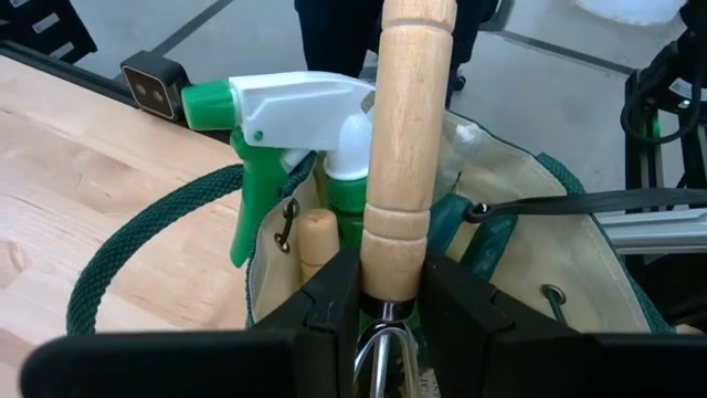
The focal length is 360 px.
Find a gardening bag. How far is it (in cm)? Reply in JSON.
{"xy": [554, 239], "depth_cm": 15.2}
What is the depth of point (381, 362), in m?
0.099
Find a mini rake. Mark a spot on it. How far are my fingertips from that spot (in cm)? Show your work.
Where the fingertips would meet: at (389, 265), depth ≈ 11.0 cm
Mini rake: at (405, 144), depth ≈ 9.1 cm
Forward = object depth - fingertip depth = 9.1 - 11.0 = -1.9 cm
Right of the fingertips ≈ 0.2 cm
Down from the fingertips ≈ -3.4 cm
Straight-line distance = √(forward² + right² + down²) = √((-1.9)² + 0.2² + (-3.4)²) = 3.9 cm
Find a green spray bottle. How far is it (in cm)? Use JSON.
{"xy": [298, 144], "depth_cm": 13.2}
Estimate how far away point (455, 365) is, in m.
0.073
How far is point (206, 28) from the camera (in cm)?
183.2
